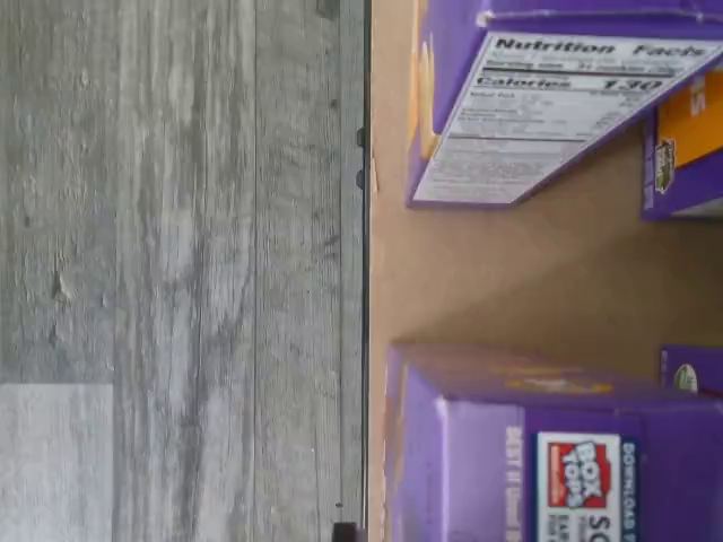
[request] Estimate the distance that separates point x=613, y=82 and the brown board at x=508, y=283.
[reply] around 0.177 m
[request] Work out how far point x=478, y=212 is from point x=428, y=294.
[reply] around 0.043 m
[request] how much further back is the brown board at x=508, y=283 compared to point x=562, y=412
[reply] around 0.202 m
[request] Is point x=454, y=353 more than 0.1 m from where the picture was taken? Answer yes or no.
[reply] yes
[request] How far does point x=428, y=294 lie from the point of view of this shot?
[reply] around 0.308 m
[request] In this image, which is closer: point x=568, y=232 or point x=581, y=131?
[reply] point x=581, y=131
[request] i need the depth for point x=478, y=212
[reply] around 0.309 m
